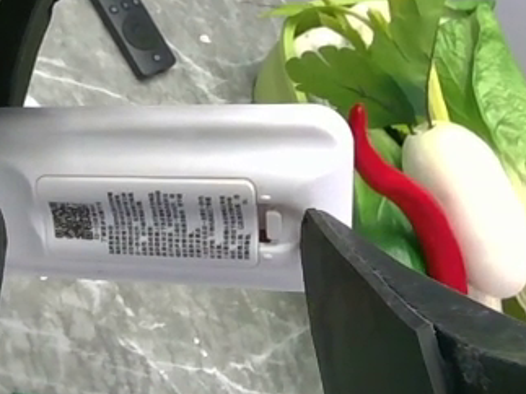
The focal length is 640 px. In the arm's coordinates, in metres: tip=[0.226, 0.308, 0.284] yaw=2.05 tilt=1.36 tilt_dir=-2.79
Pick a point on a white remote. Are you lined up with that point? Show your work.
White remote: at (160, 217)
Spot straight below the gripper: (116, 247)
Offset right in the picture ~ 0.006 m
Offset up in the picture ~ 0.006 m
Picture right, in the arm's axes = (cos(yaw), sin(yaw)) = (cos(2.05), sin(2.05)) = (-0.461, 0.887)
Picture up, in the arm's axes = (-sin(yaw), cos(yaw)) = (-0.887, -0.461)
Move = offset right * picture right + offset up * picture up = 0.006 * (-0.461, 0.887) + 0.006 * (-0.887, -0.461) = (-0.008, 0.003) m
Goal = tip + move = (0.226, 0.308) + (-0.008, 0.003) = (0.218, 0.311) m
Length of the move = sqrt((-0.008)**2 + 0.003**2) = 0.009 m
Lined up (within 0.02 m)? 0.009 < 0.02, so yes
